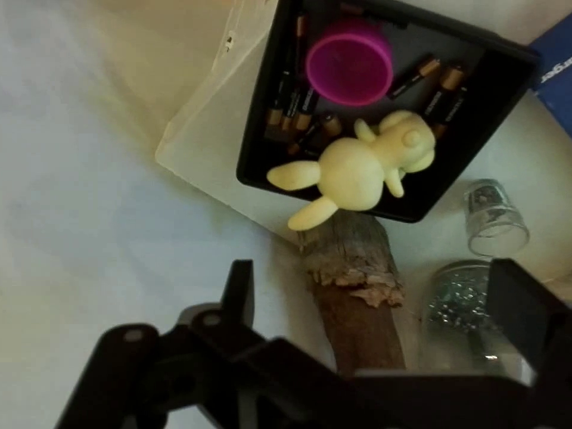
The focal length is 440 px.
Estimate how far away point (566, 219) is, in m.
0.459
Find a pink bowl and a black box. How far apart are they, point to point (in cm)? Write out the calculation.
Pink bowl: pixel (348, 68), depth ≈ 29.8 cm
Black box: pixel (503, 81), depth ≈ 30.4 cm
Offset in the image plane ≈ 10.8 cm
Depth offset = 30.4 − 29.8 = 0.6 cm
Distance = √(offset in the image plane² + depth offset²) = √(10.8² + 0.6²) = 10.8 cm
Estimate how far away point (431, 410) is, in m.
0.086
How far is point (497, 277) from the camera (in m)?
0.152
